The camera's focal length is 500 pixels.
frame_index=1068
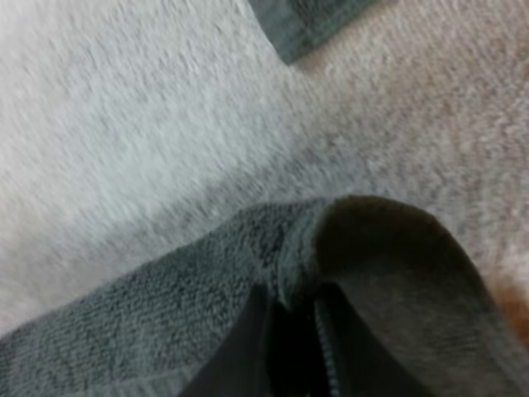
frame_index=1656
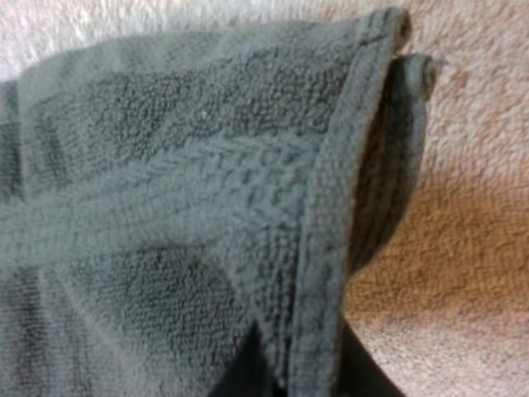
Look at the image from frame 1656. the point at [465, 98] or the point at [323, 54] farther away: The point at [465, 98]
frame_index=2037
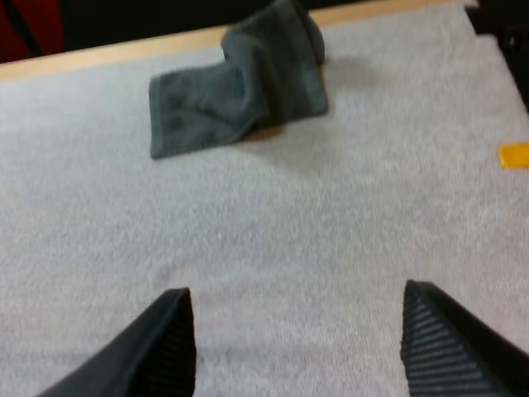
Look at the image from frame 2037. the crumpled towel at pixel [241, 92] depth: 53.4 cm
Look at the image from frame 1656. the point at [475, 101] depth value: 17.7 cm
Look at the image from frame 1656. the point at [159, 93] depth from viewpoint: 15.3 cm
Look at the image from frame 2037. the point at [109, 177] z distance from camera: 56.2 cm
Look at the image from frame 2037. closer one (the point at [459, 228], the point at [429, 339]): The point at [429, 339]
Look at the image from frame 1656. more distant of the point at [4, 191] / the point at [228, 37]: The point at [4, 191]
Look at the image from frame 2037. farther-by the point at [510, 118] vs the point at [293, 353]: 10.9 cm
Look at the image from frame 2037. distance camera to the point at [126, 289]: 43.8 cm
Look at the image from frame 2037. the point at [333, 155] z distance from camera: 49.1 cm
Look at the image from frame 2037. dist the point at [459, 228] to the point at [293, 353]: 16.6 cm
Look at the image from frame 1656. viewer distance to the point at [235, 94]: 13.7 cm
